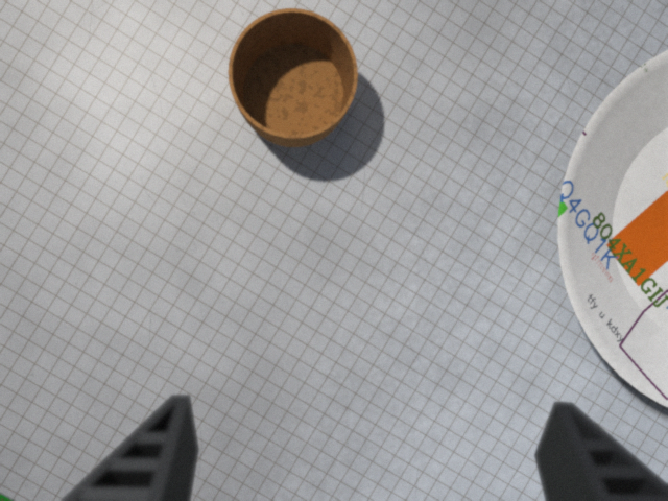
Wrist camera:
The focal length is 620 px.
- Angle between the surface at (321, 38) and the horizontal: 88 degrees
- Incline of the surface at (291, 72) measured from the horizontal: 0 degrees
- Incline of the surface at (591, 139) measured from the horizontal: 27 degrees
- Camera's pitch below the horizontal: 86 degrees
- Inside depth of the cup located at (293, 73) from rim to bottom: 4.1 cm
